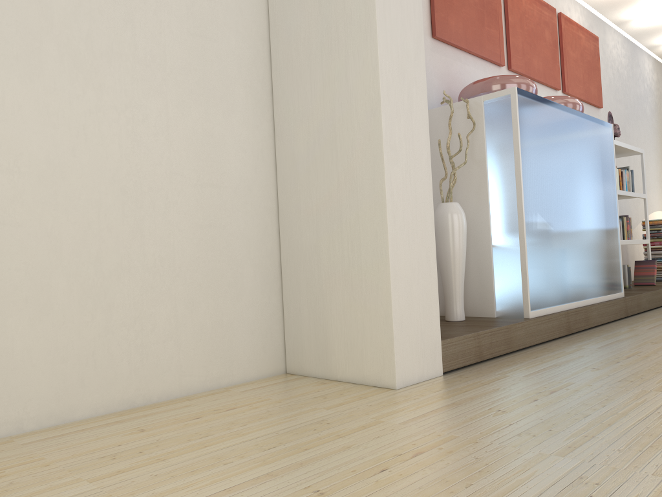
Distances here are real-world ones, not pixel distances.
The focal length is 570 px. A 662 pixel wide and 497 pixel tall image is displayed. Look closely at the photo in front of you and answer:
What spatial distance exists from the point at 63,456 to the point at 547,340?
276 cm

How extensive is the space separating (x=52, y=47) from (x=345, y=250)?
1449 mm

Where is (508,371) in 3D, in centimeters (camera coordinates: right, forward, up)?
(84, 270, -58)

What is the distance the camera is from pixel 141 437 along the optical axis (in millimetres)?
1938

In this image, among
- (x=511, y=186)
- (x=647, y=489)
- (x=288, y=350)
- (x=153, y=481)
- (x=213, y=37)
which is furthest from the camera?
(x=511, y=186)

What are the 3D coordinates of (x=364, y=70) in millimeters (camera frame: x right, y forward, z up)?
(150, 2538, 788)

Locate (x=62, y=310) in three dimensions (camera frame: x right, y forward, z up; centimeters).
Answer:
(-102, 219, -24)

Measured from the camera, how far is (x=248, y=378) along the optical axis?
279 cm

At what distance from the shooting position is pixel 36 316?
6.95 feet

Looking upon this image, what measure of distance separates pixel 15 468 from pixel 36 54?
1476mm

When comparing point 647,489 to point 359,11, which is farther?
point 359,11

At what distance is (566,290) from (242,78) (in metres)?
2.49

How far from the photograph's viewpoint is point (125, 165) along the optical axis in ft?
7.86

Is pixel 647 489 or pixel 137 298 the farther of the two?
pixel 137 298

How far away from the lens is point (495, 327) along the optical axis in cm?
310

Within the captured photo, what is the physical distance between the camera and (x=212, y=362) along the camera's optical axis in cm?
265

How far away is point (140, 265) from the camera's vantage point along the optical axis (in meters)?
2.42

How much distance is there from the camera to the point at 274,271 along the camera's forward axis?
2938 mm

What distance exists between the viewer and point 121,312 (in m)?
2.35

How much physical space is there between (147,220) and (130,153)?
0.95ft

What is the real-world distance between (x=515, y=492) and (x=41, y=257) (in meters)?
1.80

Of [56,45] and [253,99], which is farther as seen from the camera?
[253,99]

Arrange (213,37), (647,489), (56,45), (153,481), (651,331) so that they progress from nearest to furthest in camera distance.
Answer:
(647,489) → (153,481) → (56,45) → (213,37) → (651,331)
